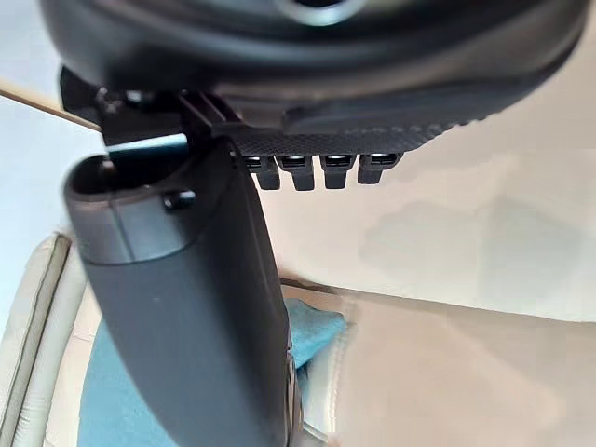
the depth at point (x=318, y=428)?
~36.3 cm.
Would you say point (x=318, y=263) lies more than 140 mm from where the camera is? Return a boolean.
True
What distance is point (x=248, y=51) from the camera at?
~4.1 cm.
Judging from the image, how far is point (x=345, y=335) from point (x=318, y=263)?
~11.1 cm.
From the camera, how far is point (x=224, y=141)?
~6.1 cm.
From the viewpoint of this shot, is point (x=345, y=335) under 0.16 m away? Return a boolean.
False
